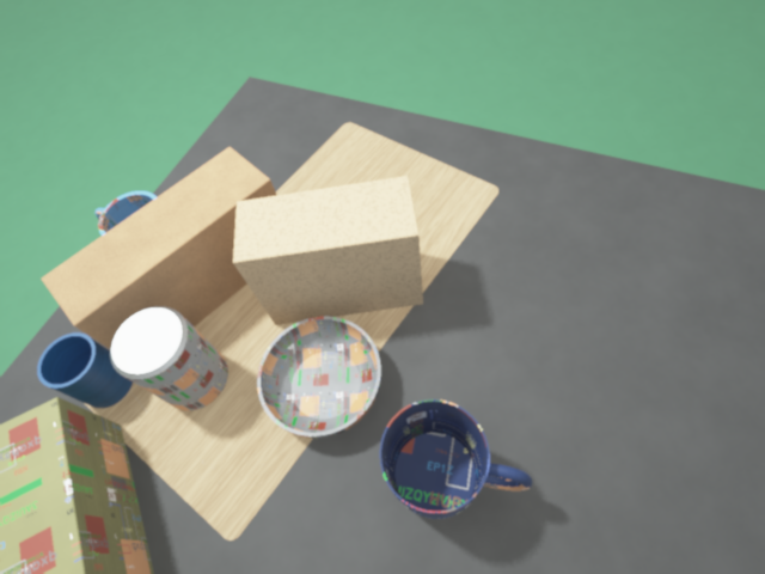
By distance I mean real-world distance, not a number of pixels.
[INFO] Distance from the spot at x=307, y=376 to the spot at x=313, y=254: 15.0 cm
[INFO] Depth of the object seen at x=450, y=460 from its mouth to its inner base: 9.5 cm
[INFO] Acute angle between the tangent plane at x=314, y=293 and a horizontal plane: 90 deg
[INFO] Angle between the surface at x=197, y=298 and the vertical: 0 deg
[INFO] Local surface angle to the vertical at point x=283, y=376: 52 deg
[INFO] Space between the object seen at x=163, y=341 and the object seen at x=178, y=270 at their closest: 2.1 cm
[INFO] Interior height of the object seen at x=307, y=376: 3.6 cm
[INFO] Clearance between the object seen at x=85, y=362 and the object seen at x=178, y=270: 0.5 cm
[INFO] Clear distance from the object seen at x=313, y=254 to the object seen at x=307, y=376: 1.7 cm
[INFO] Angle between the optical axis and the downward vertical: 31 deg
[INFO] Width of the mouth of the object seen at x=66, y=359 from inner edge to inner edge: 5.3 cm
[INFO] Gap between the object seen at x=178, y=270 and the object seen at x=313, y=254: 1.3 cm
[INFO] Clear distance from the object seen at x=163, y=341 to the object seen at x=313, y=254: 6.7 cm
